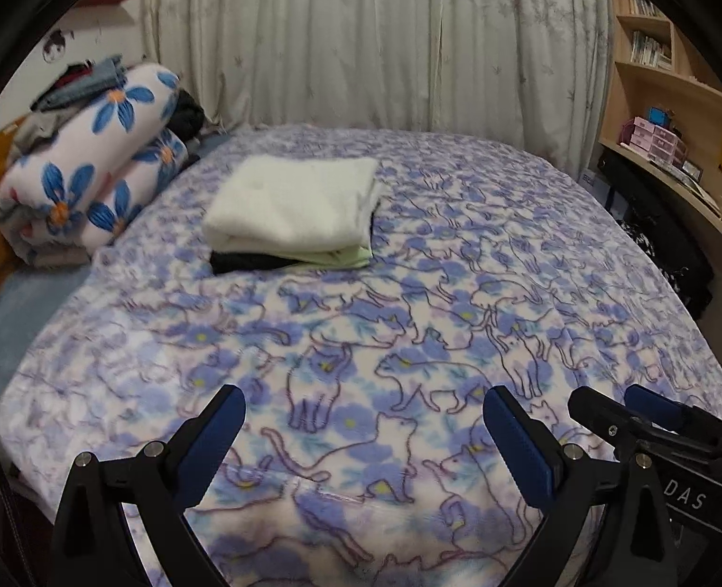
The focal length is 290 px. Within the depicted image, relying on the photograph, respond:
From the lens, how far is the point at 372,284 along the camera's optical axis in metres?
0.427

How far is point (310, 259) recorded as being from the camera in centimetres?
44.4

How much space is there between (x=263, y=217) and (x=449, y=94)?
4.062 ft

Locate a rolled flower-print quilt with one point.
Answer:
(87,175)

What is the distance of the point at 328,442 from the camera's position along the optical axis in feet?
0.795

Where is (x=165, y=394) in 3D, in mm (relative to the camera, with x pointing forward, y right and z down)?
(262, -223, 112)

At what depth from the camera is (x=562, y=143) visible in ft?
3.323

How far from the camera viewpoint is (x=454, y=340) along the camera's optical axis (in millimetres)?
348

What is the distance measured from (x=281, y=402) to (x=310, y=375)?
0.045m

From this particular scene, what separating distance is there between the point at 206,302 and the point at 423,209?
0.462 metres

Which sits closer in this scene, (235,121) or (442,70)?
(442,70)

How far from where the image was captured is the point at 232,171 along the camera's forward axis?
75.5 cm

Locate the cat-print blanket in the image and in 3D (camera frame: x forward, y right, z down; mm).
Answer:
(434,326), at (366, 94, 42)

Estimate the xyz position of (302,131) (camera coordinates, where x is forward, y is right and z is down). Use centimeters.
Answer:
(111.7, -25.3, -70.7)

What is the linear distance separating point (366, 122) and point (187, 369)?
1.381m

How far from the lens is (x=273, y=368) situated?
1.006 ft

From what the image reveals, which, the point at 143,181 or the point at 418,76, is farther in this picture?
the point at 418,76

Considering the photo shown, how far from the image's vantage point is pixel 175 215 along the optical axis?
58.7cm

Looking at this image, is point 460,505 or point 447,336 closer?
point 460,505
